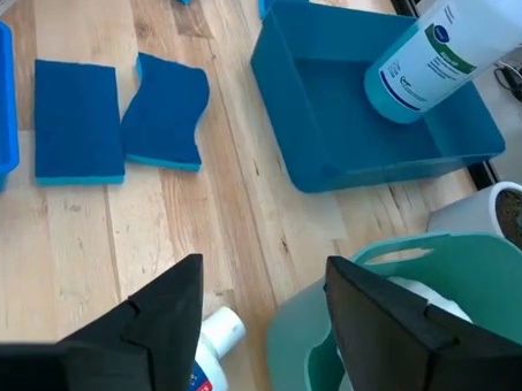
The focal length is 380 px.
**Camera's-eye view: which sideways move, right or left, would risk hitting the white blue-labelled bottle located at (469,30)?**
Right.

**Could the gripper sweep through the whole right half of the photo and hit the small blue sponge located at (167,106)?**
No.

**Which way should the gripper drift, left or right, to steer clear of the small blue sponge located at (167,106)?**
Right.

